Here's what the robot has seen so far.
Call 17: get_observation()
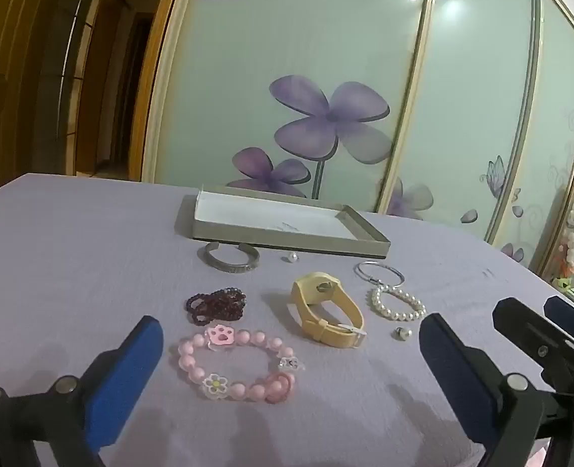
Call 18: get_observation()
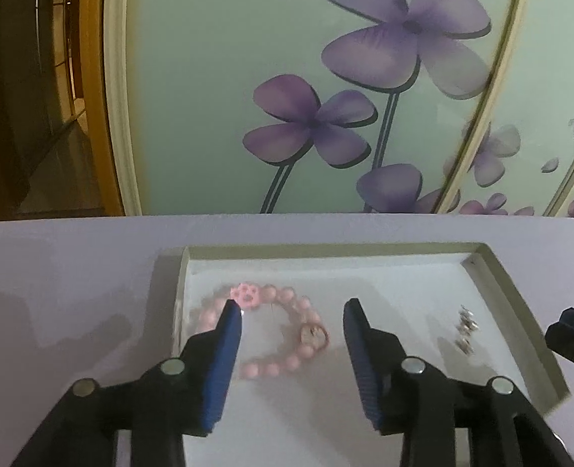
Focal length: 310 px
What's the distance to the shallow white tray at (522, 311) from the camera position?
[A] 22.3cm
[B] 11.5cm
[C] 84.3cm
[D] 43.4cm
A
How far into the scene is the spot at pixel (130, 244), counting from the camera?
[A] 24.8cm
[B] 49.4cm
A
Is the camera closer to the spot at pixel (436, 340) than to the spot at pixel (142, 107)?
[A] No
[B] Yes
B
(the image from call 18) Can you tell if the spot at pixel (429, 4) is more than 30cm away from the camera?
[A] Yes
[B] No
A
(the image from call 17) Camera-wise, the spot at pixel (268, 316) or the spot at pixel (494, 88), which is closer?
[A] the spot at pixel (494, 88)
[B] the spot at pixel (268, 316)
B
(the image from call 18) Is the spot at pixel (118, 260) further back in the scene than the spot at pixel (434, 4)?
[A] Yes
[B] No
B
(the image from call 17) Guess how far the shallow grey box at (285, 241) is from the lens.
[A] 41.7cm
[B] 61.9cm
A
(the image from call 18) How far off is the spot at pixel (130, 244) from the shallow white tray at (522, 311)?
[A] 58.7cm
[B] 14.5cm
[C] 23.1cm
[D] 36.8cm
D
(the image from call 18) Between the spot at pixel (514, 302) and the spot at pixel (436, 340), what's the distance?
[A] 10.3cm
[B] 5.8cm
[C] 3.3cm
A
